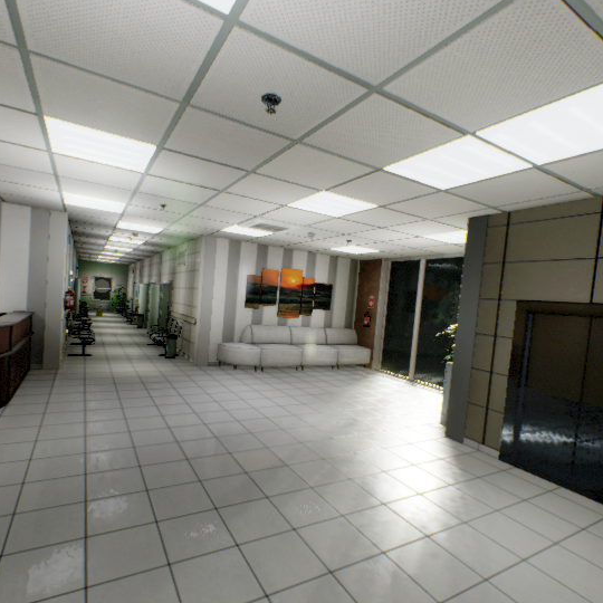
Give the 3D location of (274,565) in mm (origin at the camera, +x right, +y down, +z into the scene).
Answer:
(-196, 1867, 2431)

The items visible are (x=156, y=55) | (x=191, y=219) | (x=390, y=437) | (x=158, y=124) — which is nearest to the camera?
(x=156, y=55)

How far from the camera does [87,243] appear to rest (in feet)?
42.0

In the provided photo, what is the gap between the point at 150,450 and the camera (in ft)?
13.1

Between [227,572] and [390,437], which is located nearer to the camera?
[227,572]

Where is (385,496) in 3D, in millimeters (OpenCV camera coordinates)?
(835, 1953, 3534)

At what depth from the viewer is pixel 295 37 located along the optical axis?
2.00 meters

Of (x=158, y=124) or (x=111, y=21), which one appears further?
(x=158, y=124)

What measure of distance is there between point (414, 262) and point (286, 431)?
21.6 feet

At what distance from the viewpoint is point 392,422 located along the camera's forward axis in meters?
5.88

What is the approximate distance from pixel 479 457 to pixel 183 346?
7938 mm

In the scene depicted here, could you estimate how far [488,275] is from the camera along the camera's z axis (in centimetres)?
515

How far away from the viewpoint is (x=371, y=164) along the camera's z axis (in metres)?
3.70

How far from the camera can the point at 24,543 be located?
7.72ft

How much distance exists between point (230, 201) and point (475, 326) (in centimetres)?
403

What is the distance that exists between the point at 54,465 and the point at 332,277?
8642 millimetres

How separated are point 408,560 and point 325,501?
879 millimetres

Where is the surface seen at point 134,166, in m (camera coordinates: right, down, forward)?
(-1.99, -1.59, 4.22)

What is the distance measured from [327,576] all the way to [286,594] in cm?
34

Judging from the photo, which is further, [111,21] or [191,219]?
[191,219]

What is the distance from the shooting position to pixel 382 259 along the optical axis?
421 inches

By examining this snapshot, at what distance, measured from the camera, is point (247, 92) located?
254cm

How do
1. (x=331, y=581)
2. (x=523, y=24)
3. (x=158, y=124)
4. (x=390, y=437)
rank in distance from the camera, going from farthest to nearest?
(x=390, y=437)
(x=158, y=124)
(x=331, y=581)
(x=523, y=24)
